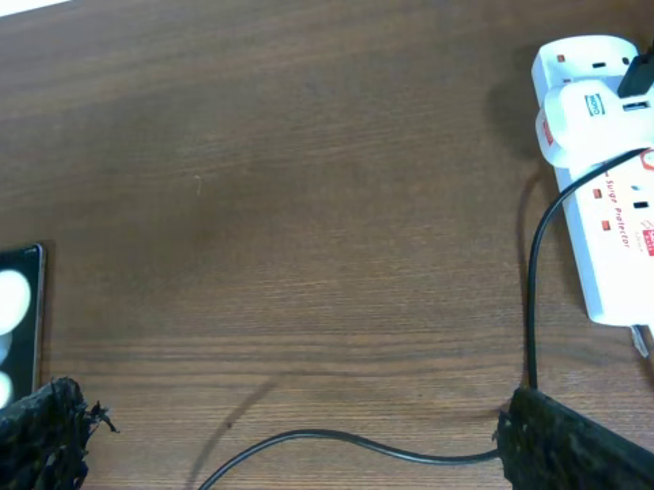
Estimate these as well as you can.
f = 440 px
[INFO] camera range to pixel 294,59: 0.403m
[INFO] depth to pixel 435,368: 0.299m
[INFO] pixel 290,234 z distance from camera: 0.345m
